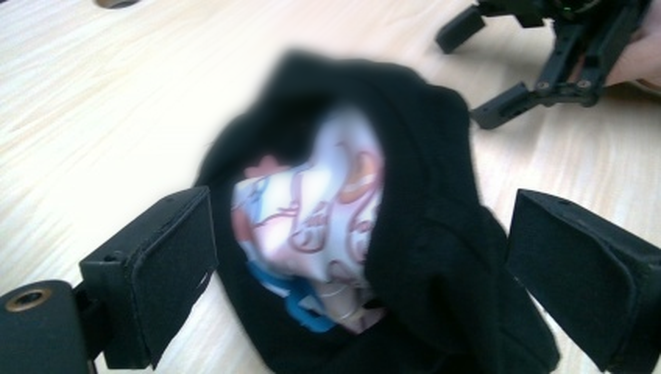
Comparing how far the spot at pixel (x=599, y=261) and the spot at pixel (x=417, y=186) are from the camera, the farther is the spot at pixel (x=417, y=186).
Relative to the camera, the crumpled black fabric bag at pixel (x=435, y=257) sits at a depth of 4.4 inches.
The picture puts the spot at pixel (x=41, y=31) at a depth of 12.3 inches.
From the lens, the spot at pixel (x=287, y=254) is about 6.0 inches away.
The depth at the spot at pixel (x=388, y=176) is 5.0 inches.
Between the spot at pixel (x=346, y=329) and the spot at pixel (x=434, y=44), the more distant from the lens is the spot at pixel (x=434, y=44).
